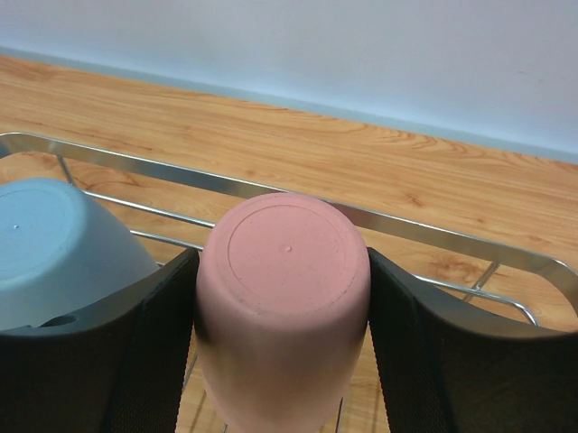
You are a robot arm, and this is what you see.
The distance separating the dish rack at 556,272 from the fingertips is 11.9 cm.
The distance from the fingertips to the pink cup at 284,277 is 4.4 cm.
